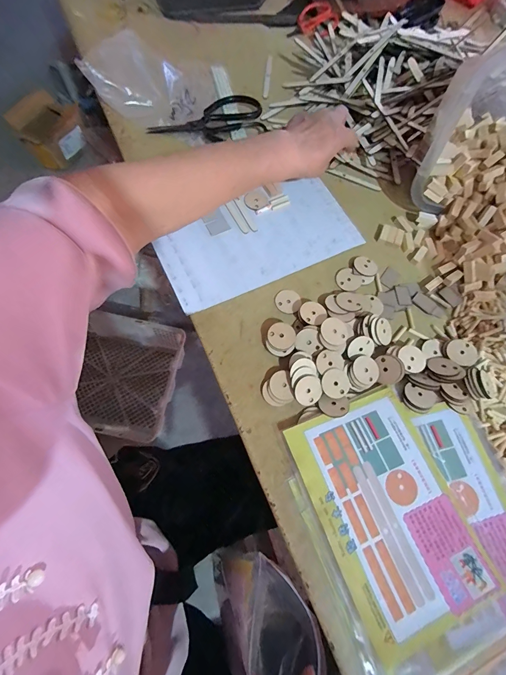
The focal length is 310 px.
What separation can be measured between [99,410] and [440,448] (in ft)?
3.397

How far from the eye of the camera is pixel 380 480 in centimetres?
31.9

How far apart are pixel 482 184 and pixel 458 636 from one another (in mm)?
516

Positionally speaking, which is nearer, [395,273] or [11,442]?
[11,442]

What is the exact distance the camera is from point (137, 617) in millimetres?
284

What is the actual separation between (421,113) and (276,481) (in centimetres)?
58.8

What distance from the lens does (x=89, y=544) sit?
0.818 ft

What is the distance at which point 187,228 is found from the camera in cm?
43.4

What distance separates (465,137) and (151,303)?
3.298 feet

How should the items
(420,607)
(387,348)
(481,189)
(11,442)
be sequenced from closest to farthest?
(11,442) → (420,607) → (387,348) → (481,189)

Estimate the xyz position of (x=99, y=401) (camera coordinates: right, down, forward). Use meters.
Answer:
(-0.534, 0.222, 1.067)

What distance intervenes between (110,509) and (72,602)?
0.063 metres

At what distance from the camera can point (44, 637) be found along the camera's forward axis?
0.211 m

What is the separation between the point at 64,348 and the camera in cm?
23.9

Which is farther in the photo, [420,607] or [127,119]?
[127,119]

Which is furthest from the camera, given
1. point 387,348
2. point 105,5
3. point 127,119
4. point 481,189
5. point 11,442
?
point 105,5

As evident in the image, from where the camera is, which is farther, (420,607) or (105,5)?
(105,5)

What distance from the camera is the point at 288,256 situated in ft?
1.411

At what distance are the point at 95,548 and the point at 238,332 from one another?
249 millimetres

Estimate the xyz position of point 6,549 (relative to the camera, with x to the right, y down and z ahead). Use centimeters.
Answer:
(-15.9, 13.7, 19.9)

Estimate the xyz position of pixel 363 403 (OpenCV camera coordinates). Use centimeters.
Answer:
(12.7, 7.6, 35.3)

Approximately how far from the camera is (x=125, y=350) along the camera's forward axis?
112.2cm

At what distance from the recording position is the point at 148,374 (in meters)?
1.107
